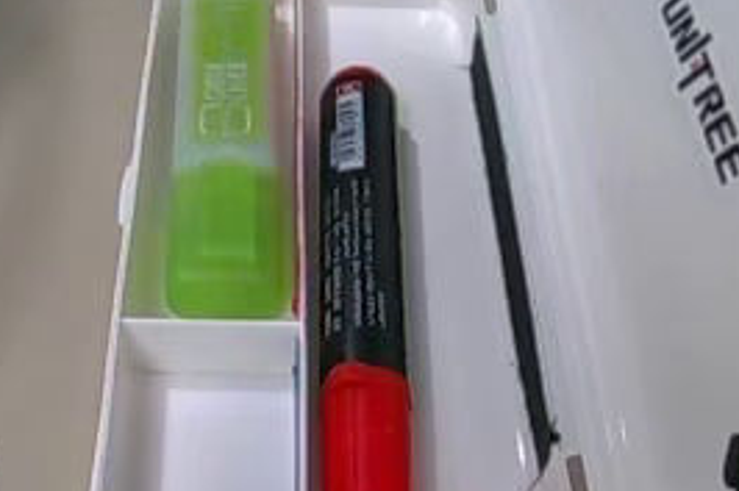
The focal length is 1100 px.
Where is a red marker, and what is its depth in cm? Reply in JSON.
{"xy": [362, 400], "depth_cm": 21.0}
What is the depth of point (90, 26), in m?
0.299
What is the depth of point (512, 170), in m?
0.255
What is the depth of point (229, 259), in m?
0.231
